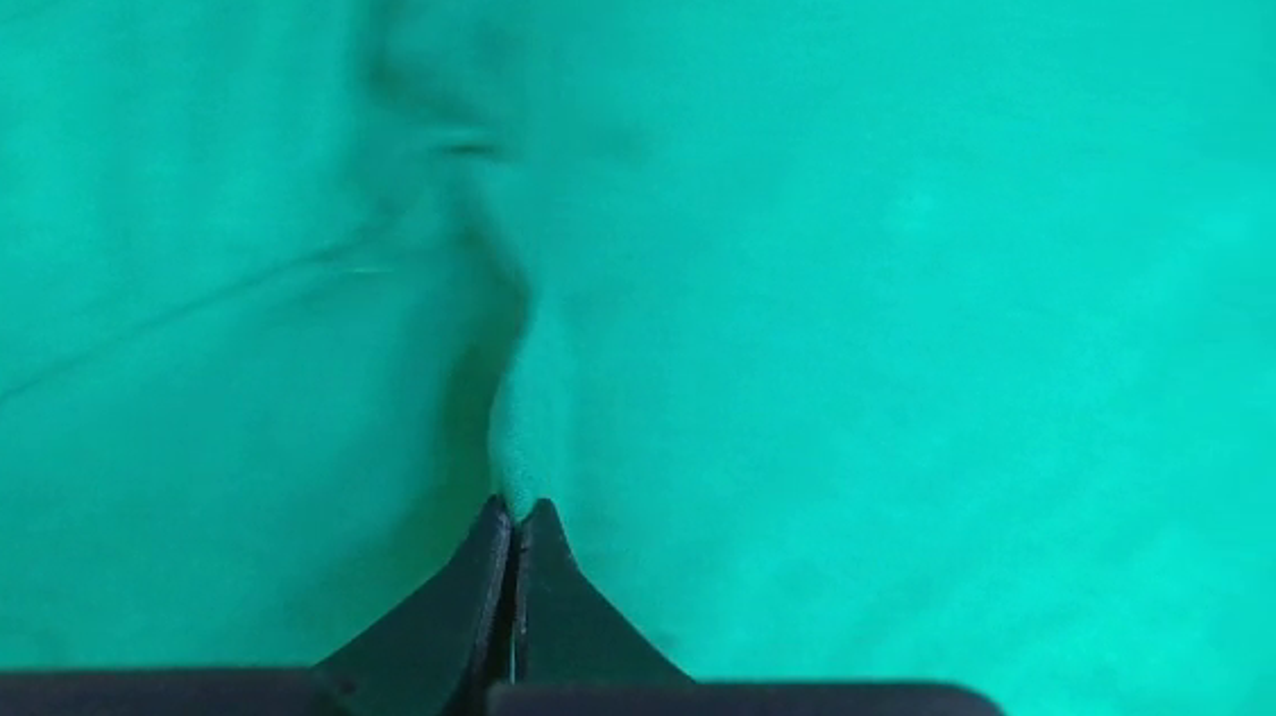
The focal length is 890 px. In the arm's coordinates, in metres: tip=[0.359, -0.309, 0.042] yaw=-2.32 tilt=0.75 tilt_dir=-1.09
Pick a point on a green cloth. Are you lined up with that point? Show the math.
Green cloth: pixel (794, 214)
Going straight down, the gripper lands at: (494, 489)
Offset right in the picture ≈ 0.063 m
Offset up in the picture ≈ 0.052 m
Picture right, in the arm's axes = (cos(yaw), sin(yaw)) = (cos(-2.32), sin(-2.32)) = (-0.681, -0.732)
Picture up, in the arm's axes = (-sin(yaw), cos(yaw)) = (0.732, -0.681)
Move = offset right × picture right + offset up × picture up = 0.063 × (-0.681, -0.732) + 0.052 × (0.732, -0.681) = (-0.005, -0.082) m
Target = tip + move = (0.359, -0.309) + (-0.005, -0.082) = (0.354, -0.391) m
Length of the move = √((-0.005)² + (-0.082)²) = 0.082 m
Lined up (within 0.02 m)? 0.082 ≥ 0.02, so no
